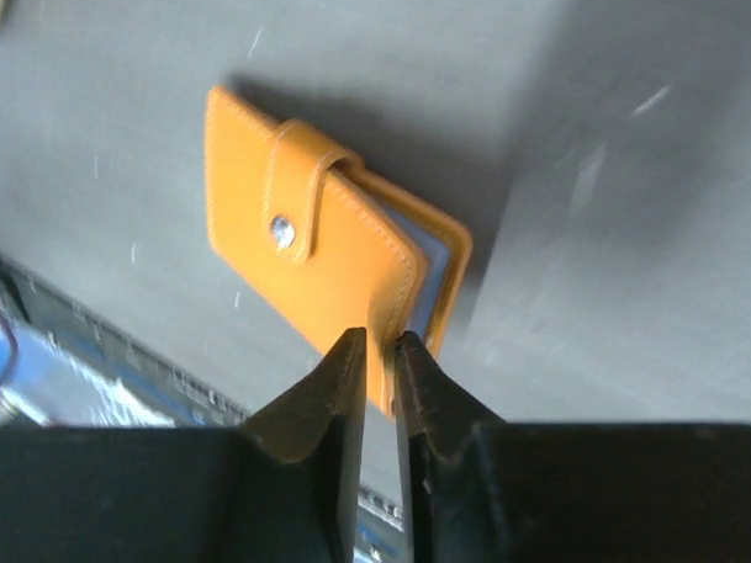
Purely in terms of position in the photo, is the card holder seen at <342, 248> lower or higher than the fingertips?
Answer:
The card holder seen at <342, 248> is higher in the photo.
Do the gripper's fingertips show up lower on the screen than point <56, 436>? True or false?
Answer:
False.
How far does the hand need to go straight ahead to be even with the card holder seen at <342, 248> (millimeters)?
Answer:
Looks like 19 mm.
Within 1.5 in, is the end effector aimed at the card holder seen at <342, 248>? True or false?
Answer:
True.
